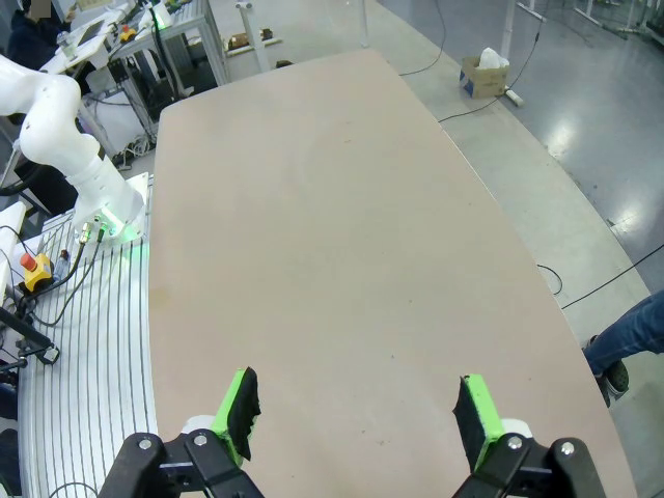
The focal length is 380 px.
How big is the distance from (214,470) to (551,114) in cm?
263.9

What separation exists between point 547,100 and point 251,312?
8.390 ft

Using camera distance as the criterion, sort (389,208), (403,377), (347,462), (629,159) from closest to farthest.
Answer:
(347,462), (403,377), (389,208), (629,159)

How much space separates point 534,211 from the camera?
5.370 ft

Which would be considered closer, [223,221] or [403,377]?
[403,377]

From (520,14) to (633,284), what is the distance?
10.799 ft

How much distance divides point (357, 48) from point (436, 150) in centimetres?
261.9

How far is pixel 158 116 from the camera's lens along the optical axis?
7.459ft

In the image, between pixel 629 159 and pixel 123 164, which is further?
pixel 123 164

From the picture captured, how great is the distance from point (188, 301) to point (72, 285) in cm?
48.4

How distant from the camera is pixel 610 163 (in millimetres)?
1745

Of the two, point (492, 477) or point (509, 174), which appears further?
point (509, 174)

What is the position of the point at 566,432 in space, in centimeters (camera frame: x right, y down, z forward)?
(30.2, 21.8, 37.5)

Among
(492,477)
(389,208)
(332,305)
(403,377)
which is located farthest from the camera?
(389,208)

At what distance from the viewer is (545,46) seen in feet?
8.41

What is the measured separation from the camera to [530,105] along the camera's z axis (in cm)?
207.9

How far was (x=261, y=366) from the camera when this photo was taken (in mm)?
485

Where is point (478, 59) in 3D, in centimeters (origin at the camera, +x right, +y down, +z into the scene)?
(98.2, -136.2, 209.6)

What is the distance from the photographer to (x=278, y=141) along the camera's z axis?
0.73 meters

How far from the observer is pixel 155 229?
647 mm

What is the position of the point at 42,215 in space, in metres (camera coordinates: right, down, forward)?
(-1.977, -0.322, 1.961)

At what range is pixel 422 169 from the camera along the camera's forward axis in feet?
2.09

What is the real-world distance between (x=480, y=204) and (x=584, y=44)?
3653mm
